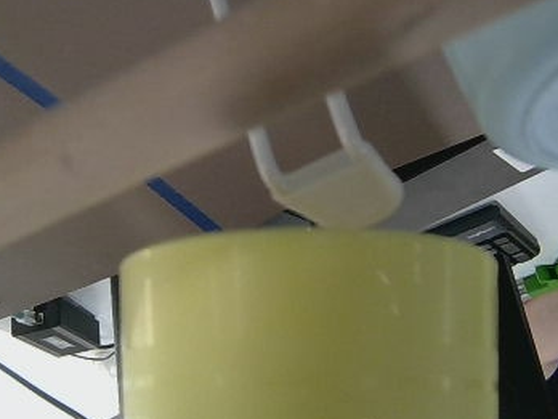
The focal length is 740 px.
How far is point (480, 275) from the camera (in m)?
0.102
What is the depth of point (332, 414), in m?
0.088
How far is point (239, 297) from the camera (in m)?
0.091
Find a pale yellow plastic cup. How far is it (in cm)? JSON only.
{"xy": [310, 370], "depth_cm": 8.8}
